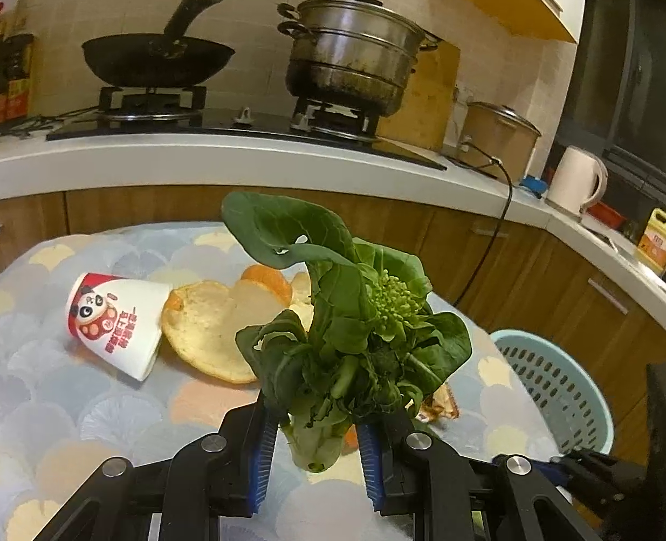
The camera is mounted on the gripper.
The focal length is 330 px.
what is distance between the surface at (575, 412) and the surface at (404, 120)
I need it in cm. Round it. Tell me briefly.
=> I get 100 centimetres.
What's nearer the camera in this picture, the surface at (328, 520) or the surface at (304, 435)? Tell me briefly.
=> The surface at (304, 435), I think.
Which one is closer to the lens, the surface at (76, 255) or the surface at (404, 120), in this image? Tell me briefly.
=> The closer one is the surface at (76, 255).
